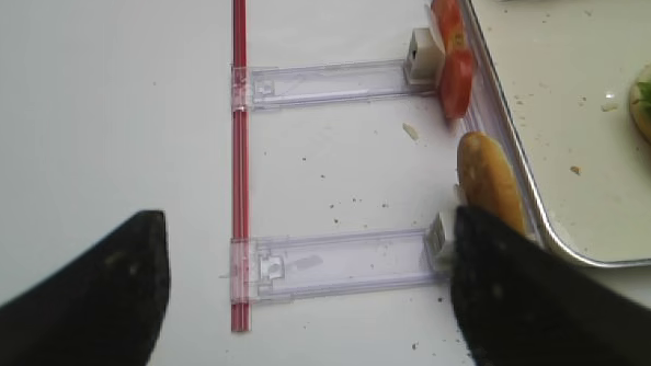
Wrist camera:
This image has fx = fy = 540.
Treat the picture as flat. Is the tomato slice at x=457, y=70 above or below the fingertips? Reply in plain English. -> The tomato slice at x=457, y=70 appears above the fingertips in the picture.
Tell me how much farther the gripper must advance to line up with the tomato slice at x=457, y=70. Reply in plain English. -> Along the gripper's pointing direction, the tomato slice at x=457, y=70 lies ahead of the fingertips by 23 centimeters.
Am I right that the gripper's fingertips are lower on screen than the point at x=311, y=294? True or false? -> False.
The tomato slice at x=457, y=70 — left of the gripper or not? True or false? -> false
